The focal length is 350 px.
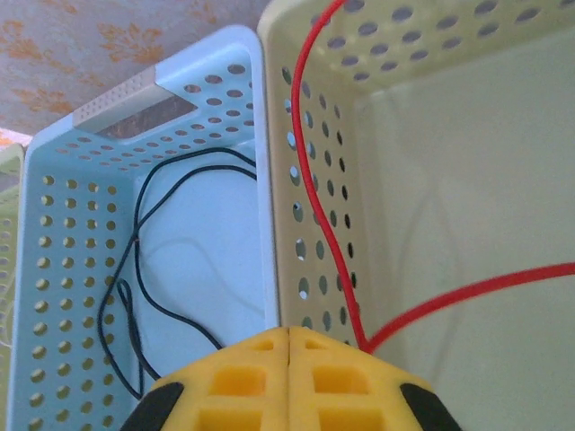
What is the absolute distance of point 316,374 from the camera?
0.070m

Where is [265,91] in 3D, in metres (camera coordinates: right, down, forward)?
(-0.010, -0.047, 0.136)

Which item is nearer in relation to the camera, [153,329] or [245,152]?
[245,152]

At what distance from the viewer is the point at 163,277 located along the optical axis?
0.274 metres

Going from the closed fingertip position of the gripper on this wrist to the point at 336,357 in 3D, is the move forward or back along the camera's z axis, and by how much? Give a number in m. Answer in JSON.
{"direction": "back", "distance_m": 0.020}

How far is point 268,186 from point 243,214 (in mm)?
111

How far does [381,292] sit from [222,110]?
13.4cm

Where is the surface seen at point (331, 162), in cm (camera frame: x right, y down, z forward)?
(2.0, -2.5, 17.2)

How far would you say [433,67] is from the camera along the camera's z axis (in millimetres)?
177

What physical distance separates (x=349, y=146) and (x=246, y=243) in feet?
0.306

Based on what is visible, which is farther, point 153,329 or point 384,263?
point 153,329

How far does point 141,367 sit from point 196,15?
27.0 centimetres

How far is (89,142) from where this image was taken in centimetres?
23.5

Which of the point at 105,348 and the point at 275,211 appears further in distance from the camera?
the point at 105,348

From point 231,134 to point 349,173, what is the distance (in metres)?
0.089

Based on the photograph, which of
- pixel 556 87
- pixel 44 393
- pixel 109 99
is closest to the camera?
pixel 556 87

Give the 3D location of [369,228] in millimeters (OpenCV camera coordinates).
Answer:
(43, 9, 192)

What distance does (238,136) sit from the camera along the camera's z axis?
234mm

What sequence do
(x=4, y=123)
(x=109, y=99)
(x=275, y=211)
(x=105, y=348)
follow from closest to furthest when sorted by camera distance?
(x=275, y=211) → (x=109, y=99) → (x=105, y=348) → (x=4, y=123)

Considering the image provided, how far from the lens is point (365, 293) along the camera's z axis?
0.181 meters

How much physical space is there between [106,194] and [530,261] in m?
0.291

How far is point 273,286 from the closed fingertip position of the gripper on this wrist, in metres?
0.032

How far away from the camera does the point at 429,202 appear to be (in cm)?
17.7

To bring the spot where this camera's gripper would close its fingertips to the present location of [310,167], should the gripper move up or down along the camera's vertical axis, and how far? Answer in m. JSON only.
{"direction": "up", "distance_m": 0.055}

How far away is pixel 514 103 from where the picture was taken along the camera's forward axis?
0.530ft

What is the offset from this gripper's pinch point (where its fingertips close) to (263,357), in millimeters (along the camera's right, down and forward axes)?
(-6, -4, -19)

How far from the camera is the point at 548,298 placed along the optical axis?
0.148 m
